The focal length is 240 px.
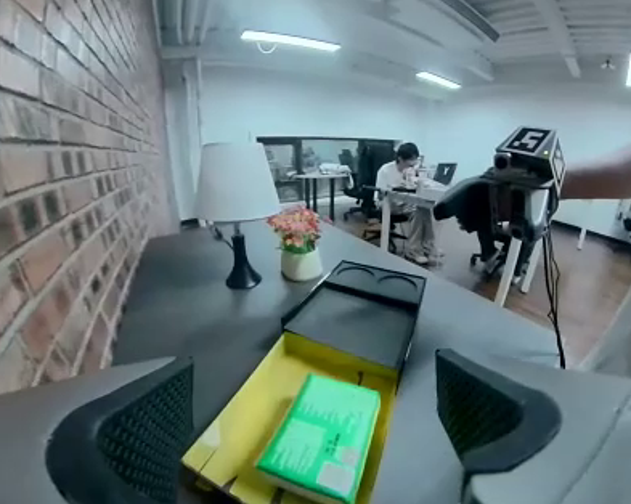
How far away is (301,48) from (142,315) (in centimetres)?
398.6

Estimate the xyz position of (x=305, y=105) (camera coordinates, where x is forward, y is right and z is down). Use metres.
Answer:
(3.784, -0.161, -2.574)

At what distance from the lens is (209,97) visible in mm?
3064

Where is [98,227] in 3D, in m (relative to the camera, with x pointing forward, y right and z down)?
(0.424, -0.478, -0.045)

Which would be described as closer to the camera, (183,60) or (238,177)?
(238,177)

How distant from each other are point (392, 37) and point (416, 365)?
399.4 centimetres

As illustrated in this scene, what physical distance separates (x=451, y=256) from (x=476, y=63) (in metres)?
3.197

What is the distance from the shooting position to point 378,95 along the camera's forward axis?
167.06 inches

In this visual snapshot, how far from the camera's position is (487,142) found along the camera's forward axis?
3.687 m

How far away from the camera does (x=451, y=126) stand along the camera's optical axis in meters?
4.190

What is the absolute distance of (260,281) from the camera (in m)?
0.648

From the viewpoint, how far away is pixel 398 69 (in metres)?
3.638

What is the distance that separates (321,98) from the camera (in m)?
3.848

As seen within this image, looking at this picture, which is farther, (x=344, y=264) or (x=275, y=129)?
(x=275, y=129)

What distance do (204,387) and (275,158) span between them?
4161mm

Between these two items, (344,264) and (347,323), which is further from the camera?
(344,264)

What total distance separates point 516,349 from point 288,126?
425.8 centimetres

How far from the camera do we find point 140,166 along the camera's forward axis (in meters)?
0.956

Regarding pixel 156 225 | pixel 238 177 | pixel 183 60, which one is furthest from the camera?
pixel 183 60

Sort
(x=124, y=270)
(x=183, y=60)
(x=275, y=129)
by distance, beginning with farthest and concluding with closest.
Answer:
(x=275, y=129)
(x=183, y=60)
(x=124, y=270)

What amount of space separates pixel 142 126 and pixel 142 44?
21.27 inches

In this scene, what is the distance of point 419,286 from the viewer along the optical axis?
0.471 meters

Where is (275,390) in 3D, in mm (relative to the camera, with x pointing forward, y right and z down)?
(336, -58, 208)
